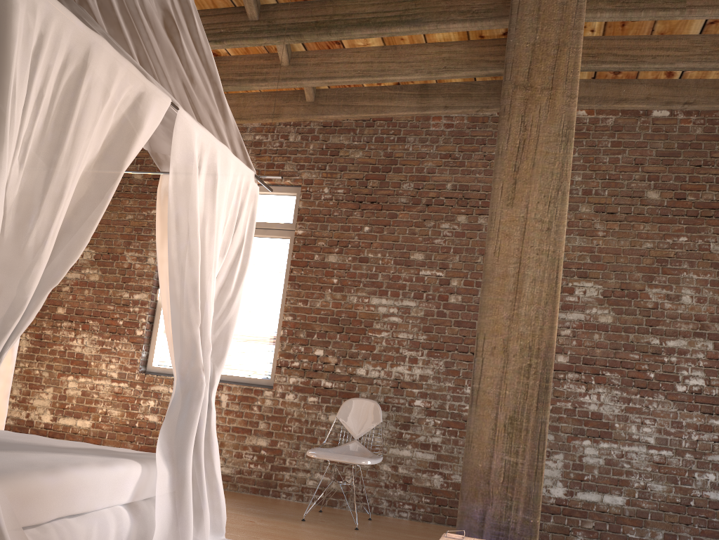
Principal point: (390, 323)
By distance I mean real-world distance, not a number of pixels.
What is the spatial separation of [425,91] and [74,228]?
3.70m

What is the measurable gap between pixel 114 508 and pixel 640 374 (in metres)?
3.63

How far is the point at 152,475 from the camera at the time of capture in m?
3.04

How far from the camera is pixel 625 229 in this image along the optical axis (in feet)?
15.7

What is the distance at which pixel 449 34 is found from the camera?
453 cm

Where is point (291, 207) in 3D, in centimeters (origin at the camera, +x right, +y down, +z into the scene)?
(-89, -104, 552)

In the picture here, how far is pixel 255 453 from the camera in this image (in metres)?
5.17

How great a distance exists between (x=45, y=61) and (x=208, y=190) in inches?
42.5

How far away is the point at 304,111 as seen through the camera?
545 centimetres

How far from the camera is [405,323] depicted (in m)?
5.06

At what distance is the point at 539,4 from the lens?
7.91ft

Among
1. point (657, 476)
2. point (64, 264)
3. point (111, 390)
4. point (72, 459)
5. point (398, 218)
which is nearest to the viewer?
point (64, 264)

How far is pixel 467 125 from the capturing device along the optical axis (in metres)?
5.17

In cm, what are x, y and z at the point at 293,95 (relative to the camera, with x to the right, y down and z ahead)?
(-87, -202, 550)

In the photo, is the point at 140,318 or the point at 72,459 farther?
the point at 140,318

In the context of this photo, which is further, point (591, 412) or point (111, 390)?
point (111, 390)

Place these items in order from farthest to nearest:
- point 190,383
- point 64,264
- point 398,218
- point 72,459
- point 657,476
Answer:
1. point 398,218
2. point 657,476
3. point 190,383
4. point 72,459
5. point 64,264

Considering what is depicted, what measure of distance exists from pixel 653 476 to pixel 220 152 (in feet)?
12.1

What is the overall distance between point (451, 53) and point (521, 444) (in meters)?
3.41

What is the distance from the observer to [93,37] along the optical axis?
2177 mm

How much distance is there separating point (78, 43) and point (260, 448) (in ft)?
11.9

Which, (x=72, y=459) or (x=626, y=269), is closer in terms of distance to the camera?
(x=72, y=459)

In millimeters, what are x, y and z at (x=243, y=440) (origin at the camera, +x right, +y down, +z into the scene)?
(-1228, 982, 5213)
